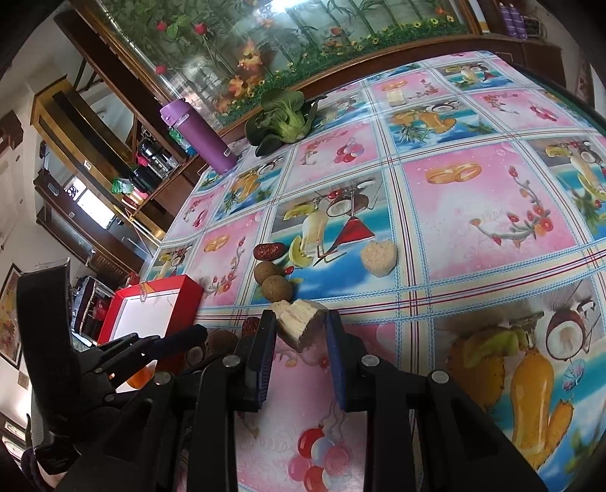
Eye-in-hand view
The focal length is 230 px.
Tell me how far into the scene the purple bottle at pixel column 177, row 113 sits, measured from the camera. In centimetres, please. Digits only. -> 38
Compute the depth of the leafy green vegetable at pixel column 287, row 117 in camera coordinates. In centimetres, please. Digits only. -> 34
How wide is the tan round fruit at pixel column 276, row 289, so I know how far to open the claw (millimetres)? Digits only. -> 23
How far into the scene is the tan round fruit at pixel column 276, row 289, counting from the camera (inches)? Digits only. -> 7
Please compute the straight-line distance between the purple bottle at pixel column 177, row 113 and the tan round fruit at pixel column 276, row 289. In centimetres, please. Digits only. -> 46
